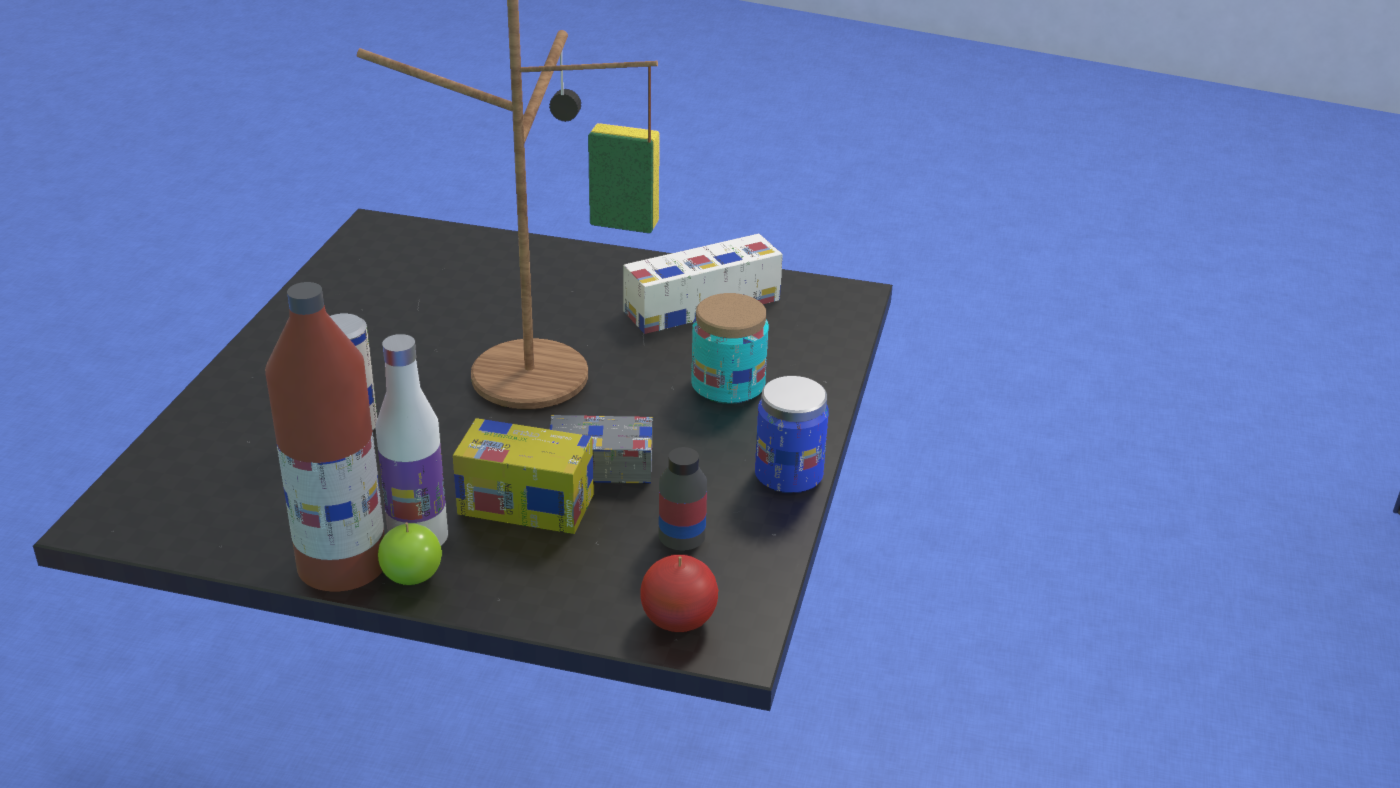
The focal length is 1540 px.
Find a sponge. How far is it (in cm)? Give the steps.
Location: (623, 178)
Opposite edges: (622, 229), (624, 127)
Size in pixels = sqrt((624 - 622)^2 + (229 - 127)^2) = 102 px
Actual size: about 11.3 cm
Distance = focal length * actual size / size in pixels = 1540 * 11.3 / 102 = 170.6 cm
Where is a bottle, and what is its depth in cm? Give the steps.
Location: (325, 446)
Opposite edges: (277, 443), (371, 429)
Size in pixels = sqrt((371 - 277)^2 + (443 - 429)^2) = 95 px
Actual size: about 8.5 cm
Distance = focal length * actual size / size in pixels = 1540 * 8.5 / 95 = 137.8 cm
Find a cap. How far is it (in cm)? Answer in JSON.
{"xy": [565, 105], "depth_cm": 177.9}
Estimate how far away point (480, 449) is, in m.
1.560
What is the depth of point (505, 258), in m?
2.048
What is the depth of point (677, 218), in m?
3.900
